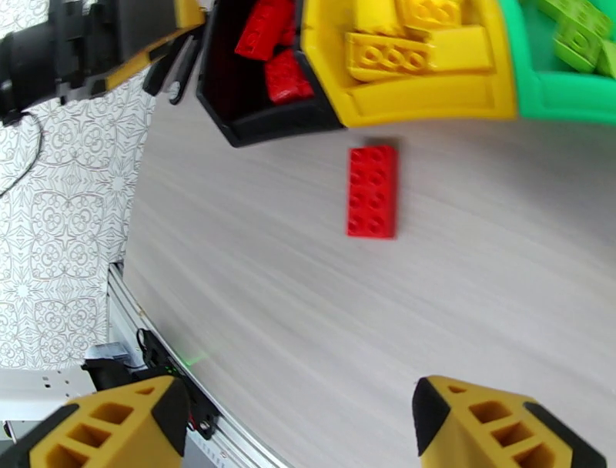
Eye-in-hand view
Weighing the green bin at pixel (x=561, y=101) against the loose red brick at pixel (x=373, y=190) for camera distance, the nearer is the green bin.
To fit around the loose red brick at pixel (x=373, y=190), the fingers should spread 36 mm.
